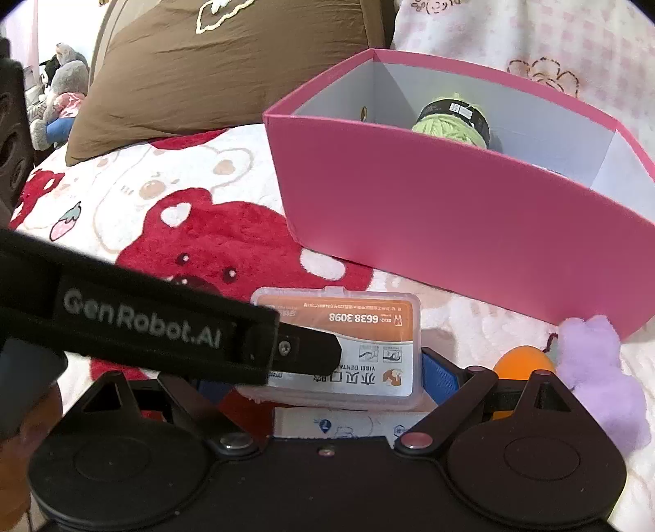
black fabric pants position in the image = not in this picture
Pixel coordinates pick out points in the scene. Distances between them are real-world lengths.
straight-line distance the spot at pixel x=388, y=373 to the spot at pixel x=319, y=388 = 2.9 cm
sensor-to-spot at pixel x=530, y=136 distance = 24.0 cm
